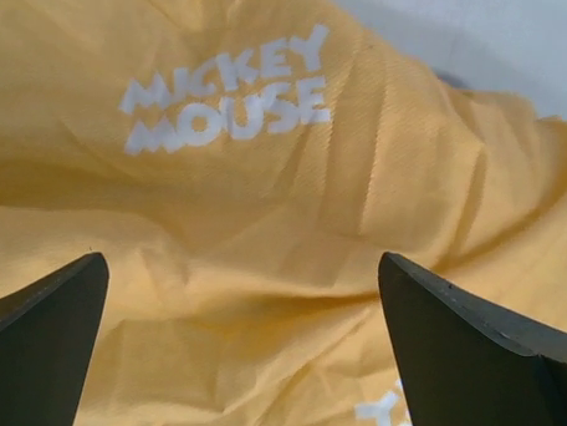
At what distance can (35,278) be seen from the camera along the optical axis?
0.215 metres

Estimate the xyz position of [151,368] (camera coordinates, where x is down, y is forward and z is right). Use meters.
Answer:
(0.079, 0.245, -0.069)

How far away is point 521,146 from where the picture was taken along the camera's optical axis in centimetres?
29.3

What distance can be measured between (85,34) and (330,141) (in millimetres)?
169

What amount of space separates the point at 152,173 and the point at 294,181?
8.1 cm

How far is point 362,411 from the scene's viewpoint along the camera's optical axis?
0.274 m

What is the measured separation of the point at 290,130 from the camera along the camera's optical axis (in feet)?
0.880

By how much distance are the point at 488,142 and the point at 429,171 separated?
1.65 inches

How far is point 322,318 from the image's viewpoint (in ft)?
0.805

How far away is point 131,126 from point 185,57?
0.053m

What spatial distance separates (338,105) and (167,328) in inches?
5.86

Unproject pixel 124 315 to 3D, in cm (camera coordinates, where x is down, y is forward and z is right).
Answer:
(5.3, 24.5, -8.3)

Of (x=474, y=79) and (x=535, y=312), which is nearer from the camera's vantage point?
(x=535, y=312)

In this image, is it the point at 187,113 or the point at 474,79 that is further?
the point at 474,79

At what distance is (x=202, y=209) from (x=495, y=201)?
156 millimetres

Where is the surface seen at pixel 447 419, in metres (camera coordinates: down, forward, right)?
(0.042, 0.104, 0.033)

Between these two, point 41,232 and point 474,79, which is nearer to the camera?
point 41,232

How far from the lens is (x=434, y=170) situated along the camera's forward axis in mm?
261

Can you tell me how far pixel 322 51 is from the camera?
267 millimetres

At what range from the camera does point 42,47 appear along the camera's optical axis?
28.6cm

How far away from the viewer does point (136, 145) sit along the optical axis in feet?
0.902
